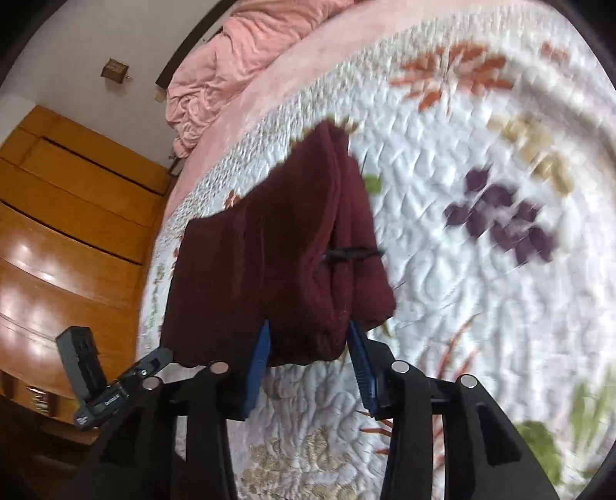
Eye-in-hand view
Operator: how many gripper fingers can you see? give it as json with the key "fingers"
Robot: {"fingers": 2}
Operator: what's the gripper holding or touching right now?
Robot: the edge of a dark maroon cloth
Operator: Is the spot at (269, 269) or the spot at (354, 253) the nearer one?
Robot: When the spot at (269, 269) and the spot at (354, 253) are compared by distance to the camera, the closer is the spot at (354, 253).
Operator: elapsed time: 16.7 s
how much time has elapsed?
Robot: 16.7 s
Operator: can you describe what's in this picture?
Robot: a black gripper with blue-lined fingers is at a folded maroon cloth lying on a white floral quilt, with pink fabric and a wooden dresser in the background.
Operator: At what distance from the camera does the spot at pixel (464, 104) appear?
Robot: The scene depth at the spot at pixel (464, 104) is 0.142 m.
Operator: What's the depth to the spot at pixel (412, 431)?
Robot: The camera is separated from the spot at pixel (412, 431) by 0.047 m.
